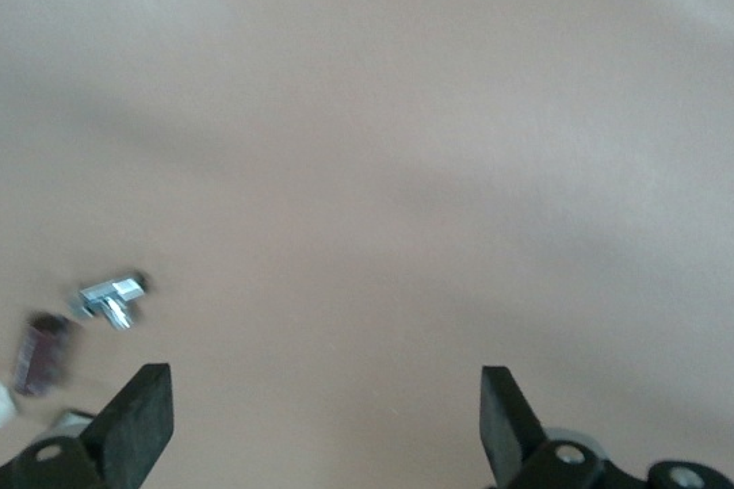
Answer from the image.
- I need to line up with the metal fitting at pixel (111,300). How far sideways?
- left by 18.8 cm
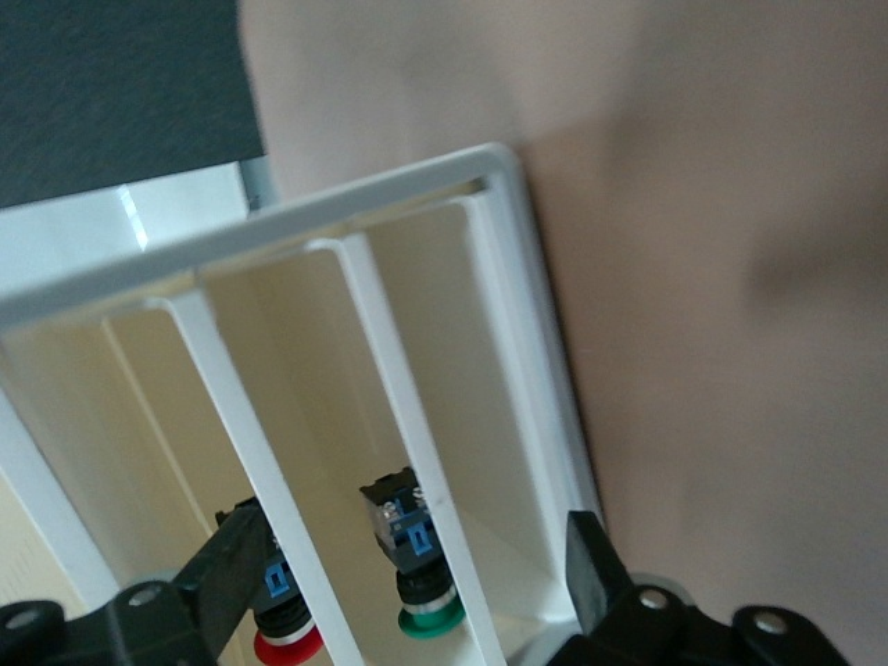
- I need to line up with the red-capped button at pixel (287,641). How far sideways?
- left by 7.7 cm
